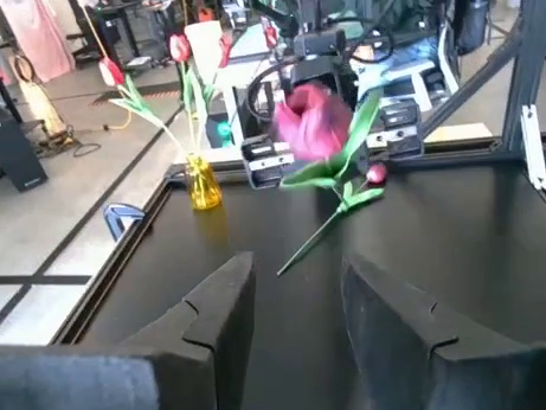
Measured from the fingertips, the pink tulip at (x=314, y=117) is 28.4 cm away.
